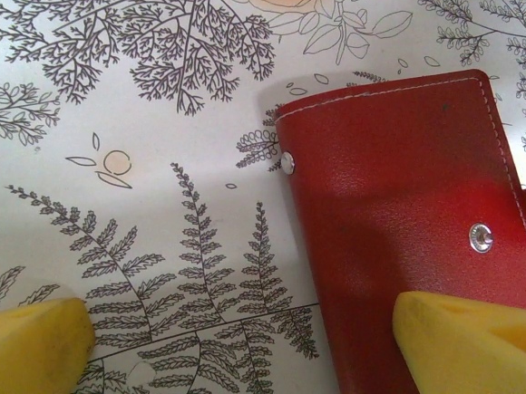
The sideways correction needed to align the end effector with the card holder @ 394,212 is four centimetres to the right.
To aim directly at the card holder @ 394,212, the end effector must shift, in its own camera frame, up.
